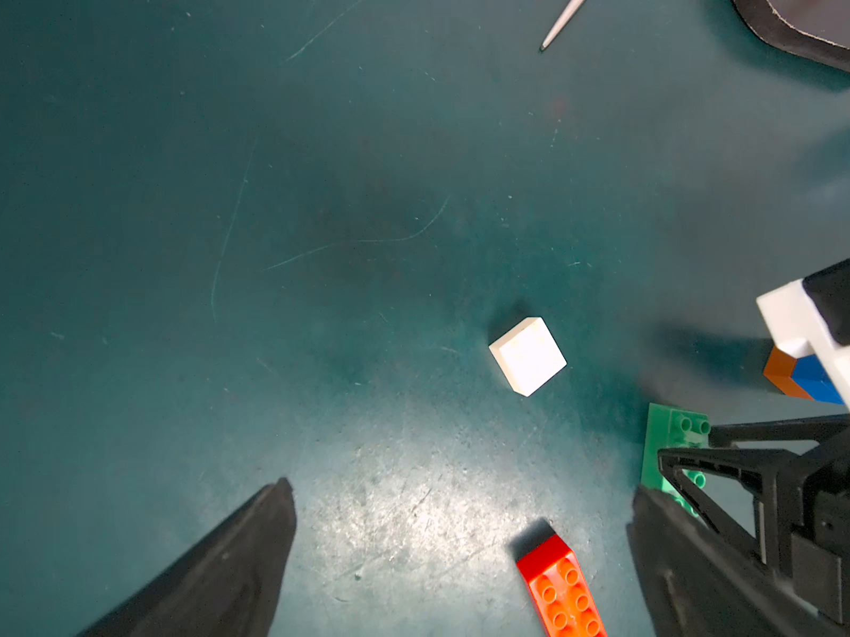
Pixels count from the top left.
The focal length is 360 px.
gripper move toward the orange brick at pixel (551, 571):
50 mm to the right, 129 mm down, 57 mm forward
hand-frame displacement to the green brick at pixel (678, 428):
137 mm to the right, 78 mm down, 110 mm forward
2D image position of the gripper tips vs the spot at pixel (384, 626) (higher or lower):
higher
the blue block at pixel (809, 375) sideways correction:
242 mm to the right
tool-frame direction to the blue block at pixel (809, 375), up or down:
down
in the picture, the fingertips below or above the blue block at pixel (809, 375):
below
